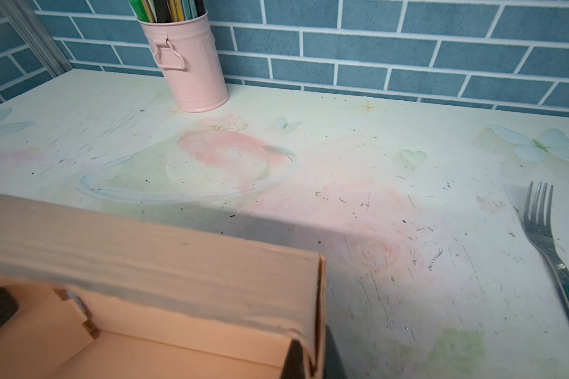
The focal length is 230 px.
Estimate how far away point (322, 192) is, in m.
0.275
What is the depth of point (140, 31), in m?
0.441
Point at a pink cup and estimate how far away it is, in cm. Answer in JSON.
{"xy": [183, 42], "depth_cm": 32.0}
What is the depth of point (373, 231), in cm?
24.0
